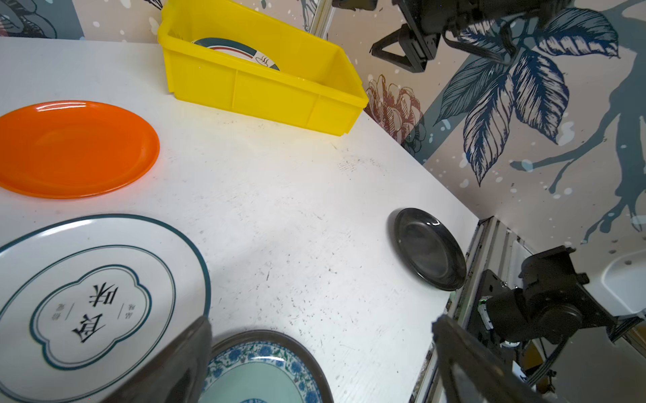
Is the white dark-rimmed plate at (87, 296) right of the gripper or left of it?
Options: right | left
left
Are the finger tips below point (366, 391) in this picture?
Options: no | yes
no
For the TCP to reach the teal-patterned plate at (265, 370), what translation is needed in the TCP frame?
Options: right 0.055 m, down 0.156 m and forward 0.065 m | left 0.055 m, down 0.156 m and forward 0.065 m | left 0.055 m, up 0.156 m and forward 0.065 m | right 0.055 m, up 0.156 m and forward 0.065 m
left 0.055 m, down 0.156 m and forward 0.065 m
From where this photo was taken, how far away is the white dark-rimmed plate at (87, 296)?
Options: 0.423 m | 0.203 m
0.203 m
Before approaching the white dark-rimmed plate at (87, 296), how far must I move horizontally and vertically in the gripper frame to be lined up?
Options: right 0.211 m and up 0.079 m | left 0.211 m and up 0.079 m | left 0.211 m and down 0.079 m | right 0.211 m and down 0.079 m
left 0.211 m and down 0.079 m
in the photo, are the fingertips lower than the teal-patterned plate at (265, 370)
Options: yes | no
no
